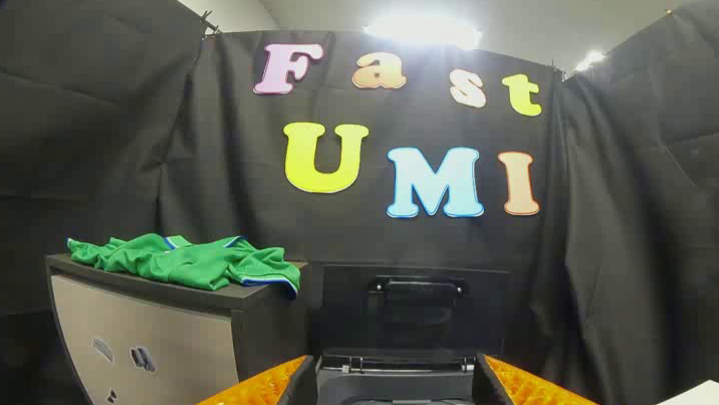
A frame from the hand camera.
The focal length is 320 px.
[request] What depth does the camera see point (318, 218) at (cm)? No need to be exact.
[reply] 116 cm
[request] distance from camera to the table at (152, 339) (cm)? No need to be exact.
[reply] 29 cm
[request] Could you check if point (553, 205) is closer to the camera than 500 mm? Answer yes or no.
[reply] no
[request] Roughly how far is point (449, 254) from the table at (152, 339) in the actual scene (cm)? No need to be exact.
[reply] 101 cm
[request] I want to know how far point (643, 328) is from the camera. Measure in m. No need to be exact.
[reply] 0.62 m
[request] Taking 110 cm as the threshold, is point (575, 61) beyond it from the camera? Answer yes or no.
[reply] yes
